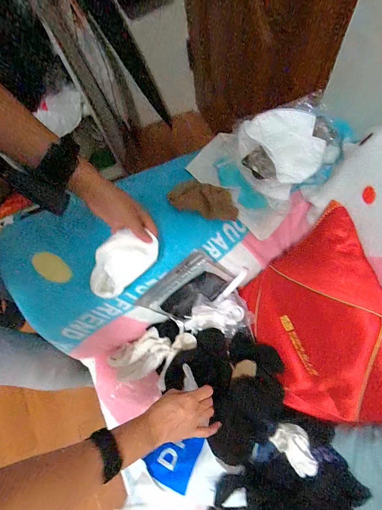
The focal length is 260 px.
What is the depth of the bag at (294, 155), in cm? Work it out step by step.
Opposite edges: (243, 175), (347, 125)
Actual size ≈ 21.1 cm
Apparent size = √((347 - 243)² + (175 - 125)²) = 115 px
Depth = focal length × actual size / apparent size = 260 × 21.1 / 115 = 47.7 cm
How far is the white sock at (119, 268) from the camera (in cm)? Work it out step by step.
Opposite edges: (90, 290), (153, 234)
Actual size ≈ 14.8 cm
Apparent size = √((153 - 90)² + (290 - 234)²) = 84 px
Depth = focal length × actual size / apparent size = 260 × 14.8 / 84 = 45.8 cm
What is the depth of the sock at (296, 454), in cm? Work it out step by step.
Opposite edges: (277, 426), (317, 472)
Actual size ≈ 12.2 cm
Apparent size = √((317 - 277)² + (472 - 426)²) = 61 px
Depth = focal length × actual size / apparent size = 260 × 12.2 / 61 = 52.0 cm
